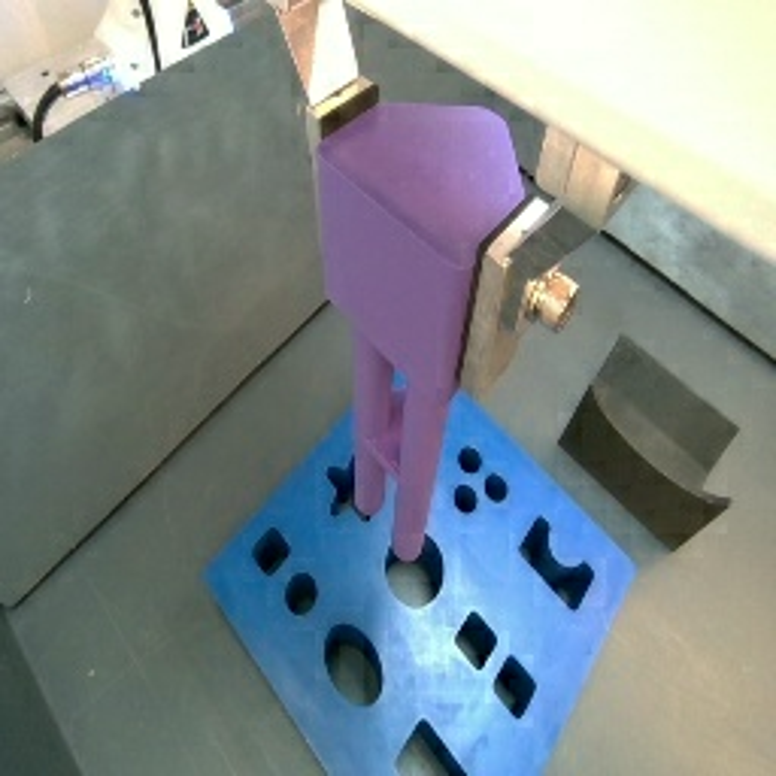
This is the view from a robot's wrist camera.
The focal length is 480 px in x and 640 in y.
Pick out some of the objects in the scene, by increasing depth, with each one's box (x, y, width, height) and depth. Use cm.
1. blue board with holes: [206, 394, 428, 382], 35.5 cm
2. black curved block: [561, 336, 176, 213], 45.1 cm

